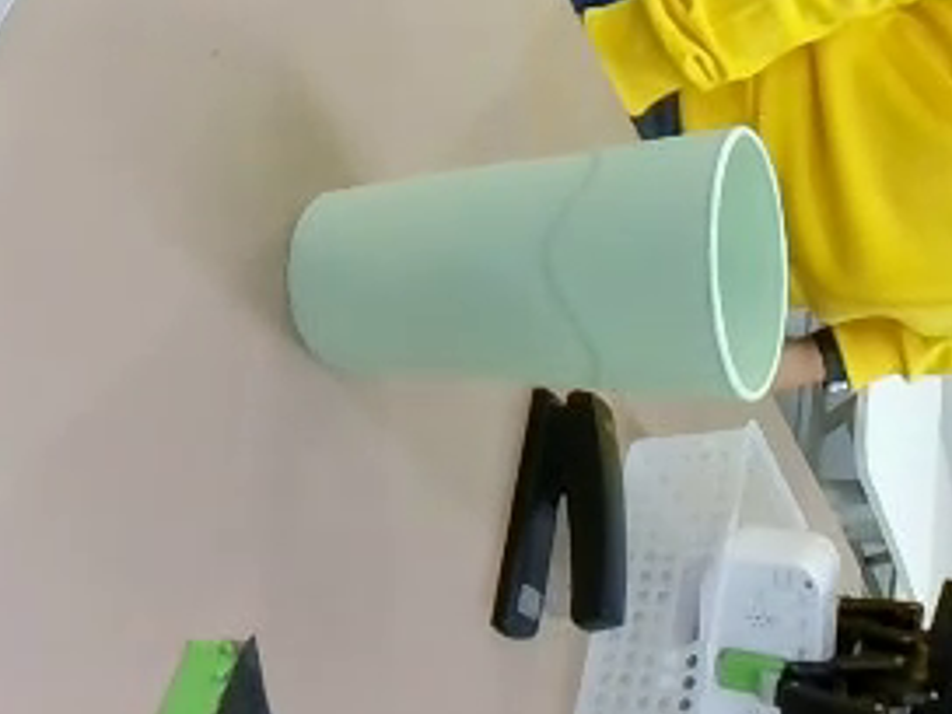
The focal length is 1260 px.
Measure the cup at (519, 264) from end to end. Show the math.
Physical size ~ 17.6 cm
Edge pixels: (288, 264), (785, 264)
Size in pixels = 785 - 288 = 497 px
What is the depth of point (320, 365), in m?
0.46
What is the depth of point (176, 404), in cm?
39.0
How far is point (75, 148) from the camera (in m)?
0.35
